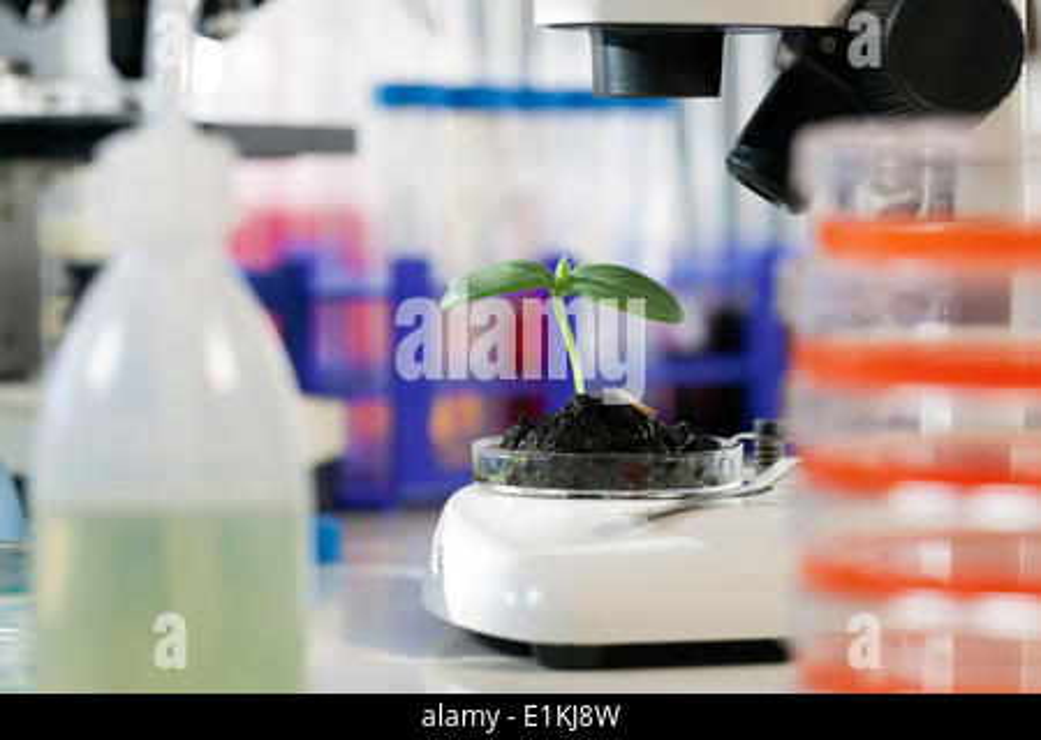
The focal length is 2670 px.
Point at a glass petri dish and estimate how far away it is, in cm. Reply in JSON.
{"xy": [607, 472], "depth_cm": 94.7}
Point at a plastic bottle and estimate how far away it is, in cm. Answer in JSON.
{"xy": [170, 452], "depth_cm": 67.6}
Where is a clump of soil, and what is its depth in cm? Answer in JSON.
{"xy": [600, 440], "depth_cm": 94.9}
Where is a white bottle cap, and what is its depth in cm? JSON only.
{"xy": [165, 181], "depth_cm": 67.1}
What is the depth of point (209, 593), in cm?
68.2
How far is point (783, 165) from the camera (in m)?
0.927
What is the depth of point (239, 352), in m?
0.679
